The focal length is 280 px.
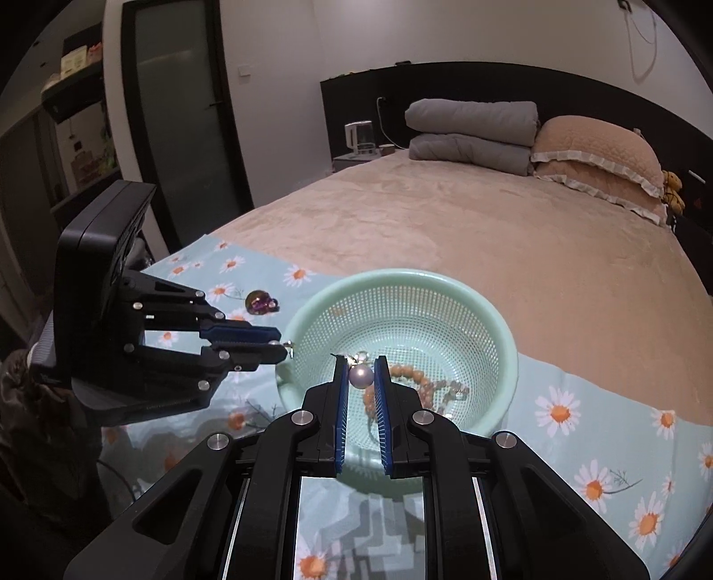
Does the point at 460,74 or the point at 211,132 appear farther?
the point at 211,132

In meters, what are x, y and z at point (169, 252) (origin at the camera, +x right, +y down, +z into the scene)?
(-1.190, -0.286, 1.447)

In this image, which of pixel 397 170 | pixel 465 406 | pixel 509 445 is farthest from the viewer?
pixel 397 170

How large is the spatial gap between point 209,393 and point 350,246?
0.420 m

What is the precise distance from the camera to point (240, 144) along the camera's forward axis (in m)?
1.540

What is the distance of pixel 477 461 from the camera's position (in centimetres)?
6.2

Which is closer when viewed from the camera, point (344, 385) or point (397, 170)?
point (344, 385)

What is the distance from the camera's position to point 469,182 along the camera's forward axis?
32.03 inches

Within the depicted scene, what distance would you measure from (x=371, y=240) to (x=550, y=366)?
1.274 ft

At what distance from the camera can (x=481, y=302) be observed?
0.246 metres

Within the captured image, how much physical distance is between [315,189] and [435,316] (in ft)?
2.473

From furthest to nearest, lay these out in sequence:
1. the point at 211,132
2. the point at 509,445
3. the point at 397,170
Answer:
1. the point at 211,132
2. the point at 397,170
3. the point at 509,445

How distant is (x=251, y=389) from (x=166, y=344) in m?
0.200

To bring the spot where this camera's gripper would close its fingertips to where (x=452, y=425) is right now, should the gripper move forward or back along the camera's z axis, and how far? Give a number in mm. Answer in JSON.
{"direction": "back", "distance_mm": 56}

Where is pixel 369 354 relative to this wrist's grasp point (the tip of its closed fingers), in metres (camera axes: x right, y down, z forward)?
(0.016, 0.029, 0.180)

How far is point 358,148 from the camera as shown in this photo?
1.583 m

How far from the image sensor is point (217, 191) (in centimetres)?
156.5

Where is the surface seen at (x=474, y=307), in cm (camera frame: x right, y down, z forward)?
(11.8, 1.0, 25.3)

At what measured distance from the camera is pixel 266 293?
1.336ft

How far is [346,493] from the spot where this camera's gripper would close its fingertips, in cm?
14.8

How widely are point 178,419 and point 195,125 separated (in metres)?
1.762

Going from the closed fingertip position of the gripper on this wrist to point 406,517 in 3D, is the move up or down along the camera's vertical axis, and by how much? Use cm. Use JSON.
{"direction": "down", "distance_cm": 14.5}

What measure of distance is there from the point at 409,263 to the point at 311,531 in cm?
39.4

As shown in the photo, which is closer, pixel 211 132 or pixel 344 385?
pixel 344 385

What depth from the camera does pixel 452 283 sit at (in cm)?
27.1

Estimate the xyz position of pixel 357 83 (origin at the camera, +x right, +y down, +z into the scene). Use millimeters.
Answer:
(19, -1554, 1557)

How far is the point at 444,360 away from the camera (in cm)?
28.9
